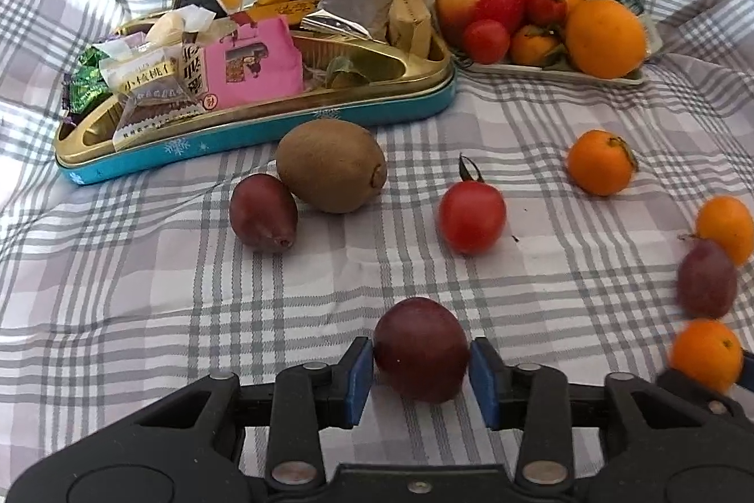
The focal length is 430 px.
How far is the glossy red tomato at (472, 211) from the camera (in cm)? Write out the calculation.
Real size ≈ 3.7 cm
Endpoints: (462, 252), (480, 181)
Size in pixels = √((480 − 462)² + (252 − 181)²) = 73 px
Depth = focal length × real size ÷ size in pixels = 430 × 3.7 ÷ 73 = 21.8 cm
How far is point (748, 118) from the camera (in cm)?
30.7
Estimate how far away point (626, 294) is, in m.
0.209
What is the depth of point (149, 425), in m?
0.069
